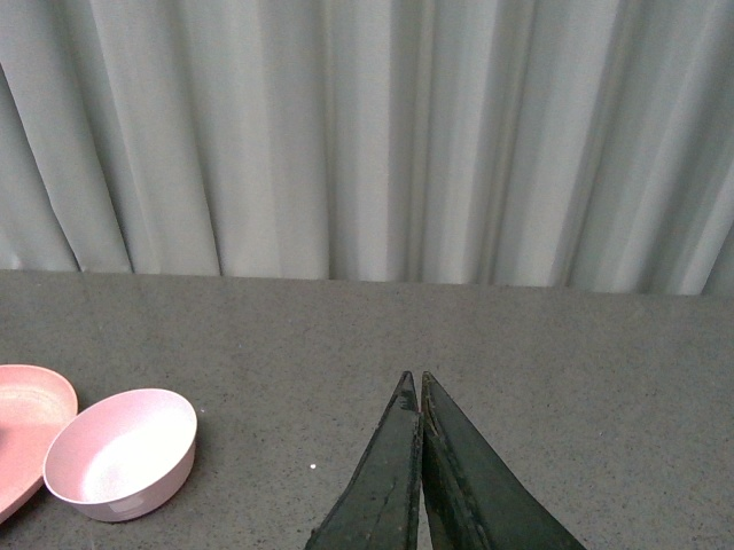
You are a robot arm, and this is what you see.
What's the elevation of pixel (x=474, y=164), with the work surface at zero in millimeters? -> It's 194 mm up.
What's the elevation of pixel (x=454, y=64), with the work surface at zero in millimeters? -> It's 320 mm up.
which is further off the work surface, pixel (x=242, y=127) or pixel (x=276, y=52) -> It's pixel (x=276, y=52).
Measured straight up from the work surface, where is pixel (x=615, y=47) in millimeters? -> It's 343 mm up.
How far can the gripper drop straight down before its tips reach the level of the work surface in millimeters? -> The drop is 289 mm.
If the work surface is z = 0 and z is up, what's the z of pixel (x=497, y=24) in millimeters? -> It's 366 mm up.
